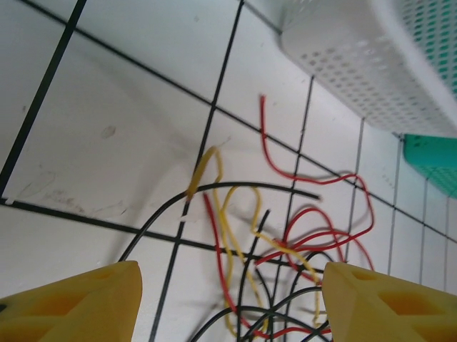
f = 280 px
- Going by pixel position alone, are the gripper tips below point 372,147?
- yes
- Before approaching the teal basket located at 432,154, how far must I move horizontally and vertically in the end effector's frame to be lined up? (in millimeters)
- 263 millimetres to the right, then 68 millimetres down
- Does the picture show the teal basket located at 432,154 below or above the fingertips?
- above
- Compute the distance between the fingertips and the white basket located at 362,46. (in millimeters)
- 188 millimetres
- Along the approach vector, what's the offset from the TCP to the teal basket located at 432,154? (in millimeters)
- 268 millimetres
